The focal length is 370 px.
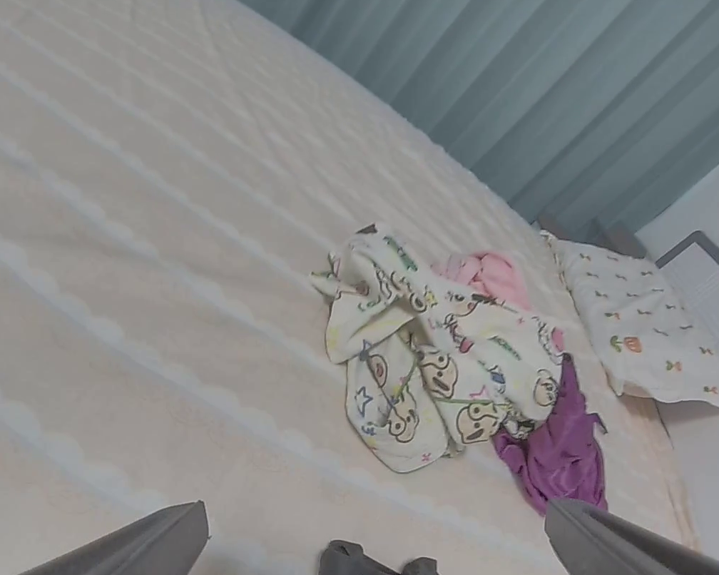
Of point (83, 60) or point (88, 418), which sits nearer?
point (88, 418)

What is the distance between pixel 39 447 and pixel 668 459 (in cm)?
108.1

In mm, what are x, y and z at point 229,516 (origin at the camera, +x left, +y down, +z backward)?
(76, 129, -182)

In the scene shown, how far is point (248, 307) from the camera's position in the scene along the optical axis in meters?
0.29

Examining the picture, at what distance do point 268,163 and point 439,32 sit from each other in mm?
1168

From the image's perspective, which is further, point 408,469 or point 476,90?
point 476,90

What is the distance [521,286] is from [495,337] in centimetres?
10.9

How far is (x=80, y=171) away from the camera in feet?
0.89

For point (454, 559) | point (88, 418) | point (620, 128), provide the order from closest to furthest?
point (88, 418) → point (454, 559) → point (620, 128)

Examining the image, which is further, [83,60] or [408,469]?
[83,60]

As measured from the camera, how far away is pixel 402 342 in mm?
299

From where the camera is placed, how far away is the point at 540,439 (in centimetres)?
32.2

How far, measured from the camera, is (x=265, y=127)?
0.51 metres

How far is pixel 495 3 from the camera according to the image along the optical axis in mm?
1108

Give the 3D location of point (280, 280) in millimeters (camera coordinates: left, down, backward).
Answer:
(71, -7, -333)

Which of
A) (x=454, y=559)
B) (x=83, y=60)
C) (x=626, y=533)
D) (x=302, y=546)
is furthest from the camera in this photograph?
(x=83, y=60)

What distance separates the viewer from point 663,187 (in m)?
1.28

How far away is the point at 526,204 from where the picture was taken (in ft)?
4.95

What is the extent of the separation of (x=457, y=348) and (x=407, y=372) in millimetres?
59

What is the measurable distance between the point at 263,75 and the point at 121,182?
48.0 centimetres

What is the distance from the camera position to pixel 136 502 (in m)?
0.16

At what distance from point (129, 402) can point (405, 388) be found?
19.2cm

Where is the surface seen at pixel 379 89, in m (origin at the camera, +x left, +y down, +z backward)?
(-0.072, -0.782, -1.383)
